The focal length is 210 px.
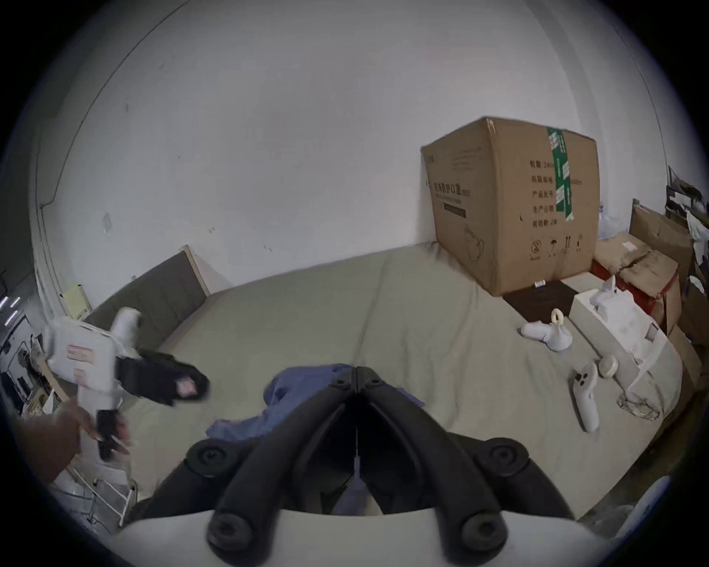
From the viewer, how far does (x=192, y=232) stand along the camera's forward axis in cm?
106.9

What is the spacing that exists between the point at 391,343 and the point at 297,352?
0.829 feet

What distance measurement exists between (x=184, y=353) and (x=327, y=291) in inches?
26.37

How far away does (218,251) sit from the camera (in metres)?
1.13

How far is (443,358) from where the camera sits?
0.41m

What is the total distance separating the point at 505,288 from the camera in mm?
528

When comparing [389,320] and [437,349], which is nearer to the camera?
[437,349]

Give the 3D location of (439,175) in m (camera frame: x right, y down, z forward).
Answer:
(0.363, -0.457, 0.766)

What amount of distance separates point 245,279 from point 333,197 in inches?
29.24

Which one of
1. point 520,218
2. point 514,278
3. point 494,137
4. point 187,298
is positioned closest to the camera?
point 494,137

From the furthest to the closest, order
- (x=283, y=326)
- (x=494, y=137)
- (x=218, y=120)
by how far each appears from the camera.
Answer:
(x=218, y=120), (x=283, y=326), (x=494, y=137)

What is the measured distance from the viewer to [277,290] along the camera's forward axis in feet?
3.18

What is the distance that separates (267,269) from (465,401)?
1.17 meters

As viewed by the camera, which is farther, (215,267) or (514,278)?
(215,267)

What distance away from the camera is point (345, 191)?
982 mm

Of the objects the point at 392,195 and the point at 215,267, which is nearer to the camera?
the point at 392,195

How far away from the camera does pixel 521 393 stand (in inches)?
10.68

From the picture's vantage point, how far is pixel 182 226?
1048mm

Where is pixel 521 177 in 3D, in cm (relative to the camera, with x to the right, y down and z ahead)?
(43.1, -27.4, 37.9)

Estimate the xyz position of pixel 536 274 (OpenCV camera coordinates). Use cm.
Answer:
(57.1, -2.9, 49.3)

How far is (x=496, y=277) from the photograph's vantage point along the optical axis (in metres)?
0.52

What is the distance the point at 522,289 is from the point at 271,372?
2.521 ft

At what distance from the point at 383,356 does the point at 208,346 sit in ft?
2.15
